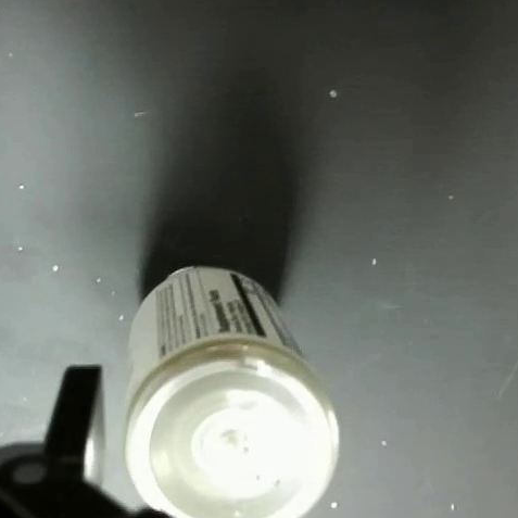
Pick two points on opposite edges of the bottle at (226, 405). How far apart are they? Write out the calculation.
Physical span ~ 4.7 cm
Edge pixels: (127, 402), (333, 410)
Span in pixels = sqrt((333 - 127)**2 + (410 - 402)**2) = 206 px
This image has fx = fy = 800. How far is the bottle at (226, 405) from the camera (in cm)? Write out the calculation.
Depth = focal length * physical span / span in pixels = 800 * 4.7 / 206 = 18.3 cm
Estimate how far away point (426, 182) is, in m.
0.273
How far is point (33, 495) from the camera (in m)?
0.108
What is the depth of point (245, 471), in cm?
18.3
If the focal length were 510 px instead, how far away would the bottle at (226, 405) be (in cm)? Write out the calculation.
Depth = focal length * physical span / span in pixels = 510 * 4.7 / 206 = 11.6 cm
